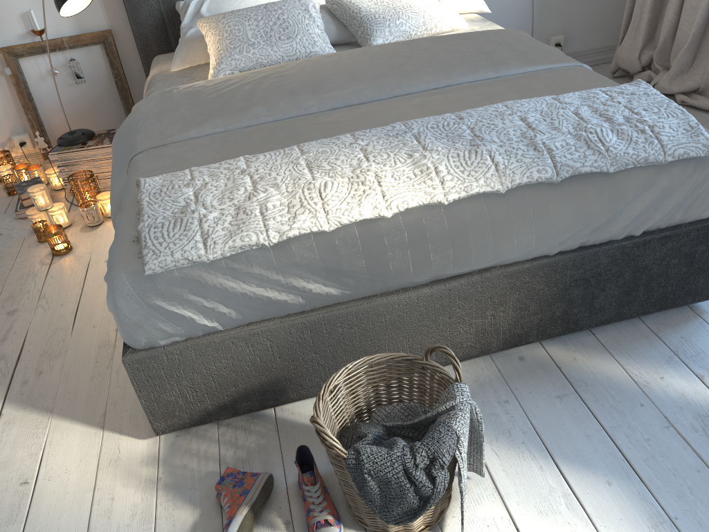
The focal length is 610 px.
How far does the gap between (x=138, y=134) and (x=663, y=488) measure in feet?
6.00

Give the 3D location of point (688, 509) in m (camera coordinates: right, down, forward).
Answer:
(0.72, 0.50, 1.32)

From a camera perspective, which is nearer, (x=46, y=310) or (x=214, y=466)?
(x=214, y=466)

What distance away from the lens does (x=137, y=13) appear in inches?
113

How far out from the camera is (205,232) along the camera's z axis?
1384mm

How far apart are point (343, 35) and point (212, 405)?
173 centimetres

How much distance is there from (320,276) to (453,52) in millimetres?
1163

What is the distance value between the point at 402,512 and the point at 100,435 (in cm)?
94

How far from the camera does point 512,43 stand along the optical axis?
7.50 feet

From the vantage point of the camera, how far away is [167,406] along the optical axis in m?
1.56

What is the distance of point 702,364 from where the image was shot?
1650 millimetres

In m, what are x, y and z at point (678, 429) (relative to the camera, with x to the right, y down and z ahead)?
(0.79, 0.37, 1.49)

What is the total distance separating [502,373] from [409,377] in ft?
1.35

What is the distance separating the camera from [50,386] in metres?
1.87

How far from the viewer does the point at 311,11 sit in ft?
8.20

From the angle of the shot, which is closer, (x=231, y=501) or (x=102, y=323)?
(x=231, y=501)

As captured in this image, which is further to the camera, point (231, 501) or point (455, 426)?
point (231, 501)

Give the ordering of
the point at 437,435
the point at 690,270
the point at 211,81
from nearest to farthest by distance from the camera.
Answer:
the point at 437,435 < the point at 690,270 < the point at 211,81

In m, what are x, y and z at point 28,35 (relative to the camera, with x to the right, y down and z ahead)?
(-1.58, -1.17, 2.97)

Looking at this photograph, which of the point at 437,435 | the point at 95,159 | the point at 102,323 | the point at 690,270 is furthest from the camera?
the point at 95,159

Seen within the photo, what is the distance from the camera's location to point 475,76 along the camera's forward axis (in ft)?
6.76

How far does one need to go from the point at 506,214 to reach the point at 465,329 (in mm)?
346

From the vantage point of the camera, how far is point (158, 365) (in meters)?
1.48
